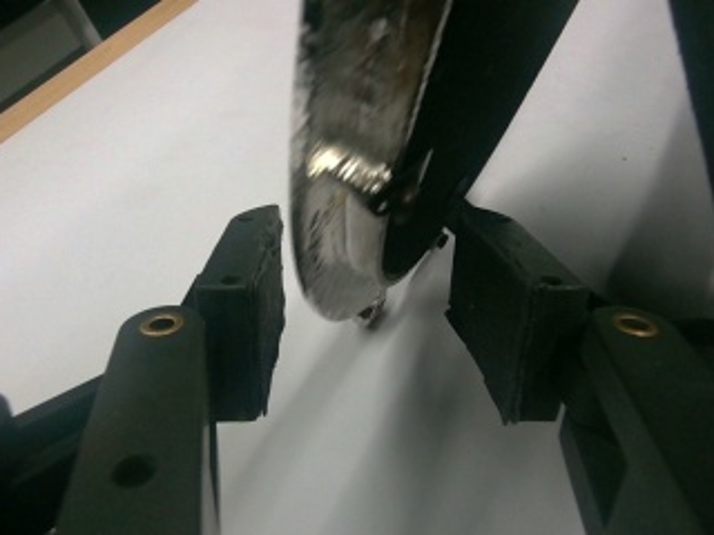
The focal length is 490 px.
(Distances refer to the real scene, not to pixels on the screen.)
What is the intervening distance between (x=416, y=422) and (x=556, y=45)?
196 millimetres

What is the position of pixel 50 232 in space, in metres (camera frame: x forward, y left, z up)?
(0.218, 0.142, 0.016)

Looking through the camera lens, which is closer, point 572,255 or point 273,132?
point 572,255

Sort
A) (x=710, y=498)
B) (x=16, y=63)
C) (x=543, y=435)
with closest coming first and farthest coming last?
(x=710, y=498) → (x=543, y=435) → (x=16, y=63)

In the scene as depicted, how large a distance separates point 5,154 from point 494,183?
10.94 inches

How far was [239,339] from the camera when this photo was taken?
8.4 centimetres

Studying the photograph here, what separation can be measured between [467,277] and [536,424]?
4.9cm

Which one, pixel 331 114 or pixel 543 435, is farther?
pixel 543 435

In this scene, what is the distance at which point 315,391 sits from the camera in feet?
0.47

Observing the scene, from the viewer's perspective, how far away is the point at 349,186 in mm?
83

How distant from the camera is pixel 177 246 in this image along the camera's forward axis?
0.637ft

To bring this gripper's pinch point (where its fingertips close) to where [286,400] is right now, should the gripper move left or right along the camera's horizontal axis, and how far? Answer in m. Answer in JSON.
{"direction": "left", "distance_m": 0.021}

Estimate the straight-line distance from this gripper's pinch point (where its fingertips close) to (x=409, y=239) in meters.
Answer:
0.01

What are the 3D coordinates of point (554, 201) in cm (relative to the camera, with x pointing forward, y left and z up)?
(17.1, -6.8, 2.3)

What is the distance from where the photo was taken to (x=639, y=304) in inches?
5.52

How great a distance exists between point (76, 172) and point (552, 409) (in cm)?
25.3

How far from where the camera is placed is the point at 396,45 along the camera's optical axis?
0.225ft

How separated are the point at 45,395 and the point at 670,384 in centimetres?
17.6

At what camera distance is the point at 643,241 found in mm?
153

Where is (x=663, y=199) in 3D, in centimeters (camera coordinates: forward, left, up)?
(16.2, -10.1, 2.2)

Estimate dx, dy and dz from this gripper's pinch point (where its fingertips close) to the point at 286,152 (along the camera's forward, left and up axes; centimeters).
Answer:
(11.3, 3.3, 4.8)

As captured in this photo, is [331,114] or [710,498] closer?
[710,498]

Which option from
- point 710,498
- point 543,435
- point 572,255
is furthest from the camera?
point 572,255

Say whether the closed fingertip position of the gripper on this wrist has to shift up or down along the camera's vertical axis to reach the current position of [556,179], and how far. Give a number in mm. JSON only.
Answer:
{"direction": "up", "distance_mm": 27}

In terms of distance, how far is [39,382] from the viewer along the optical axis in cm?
16.3

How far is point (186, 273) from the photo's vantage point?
183 millimetres

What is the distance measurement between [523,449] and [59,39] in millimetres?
1982
